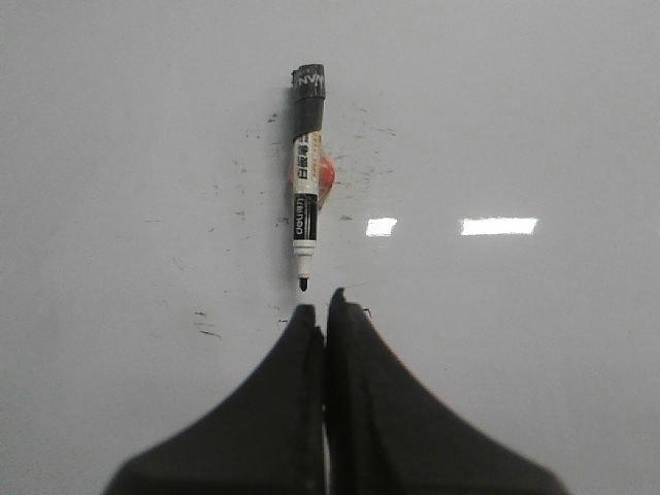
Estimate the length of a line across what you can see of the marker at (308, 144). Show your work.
Actual size ≈ 13.1 cm
Opposite edges: (308, 65), (308, 282)
Apparent size = 282 − 65 = 217 px
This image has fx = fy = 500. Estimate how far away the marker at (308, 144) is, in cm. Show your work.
Distance from the camera = focal length × actual size / apparent size = 500 × 13.1 / 217 = 30.2 cm
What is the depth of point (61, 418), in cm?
33.5
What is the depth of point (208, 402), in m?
0.332
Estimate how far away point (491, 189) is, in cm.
33.7
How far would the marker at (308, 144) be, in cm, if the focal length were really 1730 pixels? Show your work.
Distance from the camera = focal length × actual size / apparent size = 1730 × 13.1 / 217 = 104.4 cm
